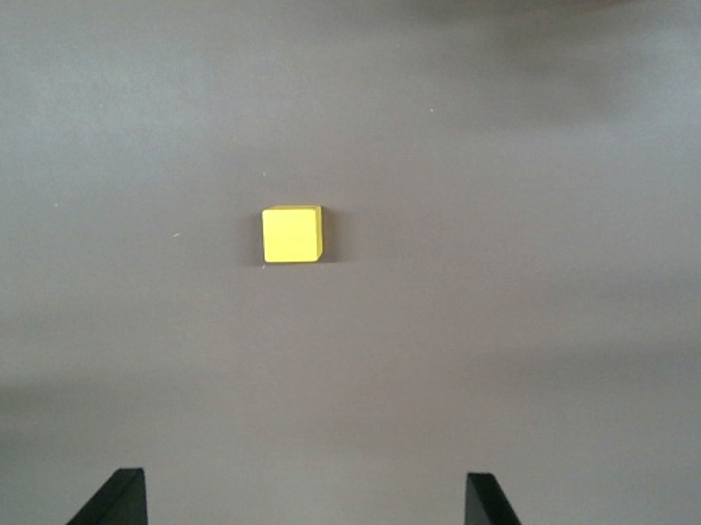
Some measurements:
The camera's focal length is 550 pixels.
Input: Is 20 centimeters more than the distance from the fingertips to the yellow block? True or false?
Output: False
